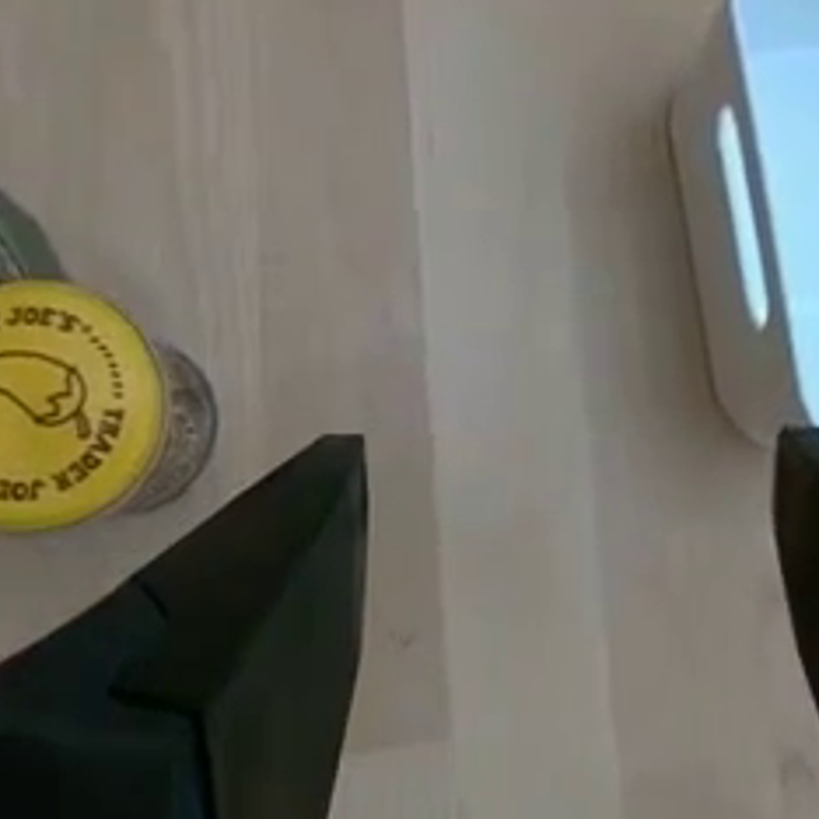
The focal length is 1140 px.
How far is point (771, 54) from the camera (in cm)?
35.7
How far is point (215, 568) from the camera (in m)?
0.075
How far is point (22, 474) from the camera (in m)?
0.216
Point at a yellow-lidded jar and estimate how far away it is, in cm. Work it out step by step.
Position in the image: (57, 404)
Endpoints: (30, 282), (81, 518)
Apparent size = √((81 - 30)² + (518 - 282)²) = 241 px
Physical size ≈ 4.7 cm
Depth = focal length · physical size / apparent size = 1140 · 4.7 / 241 = 22.2 cm
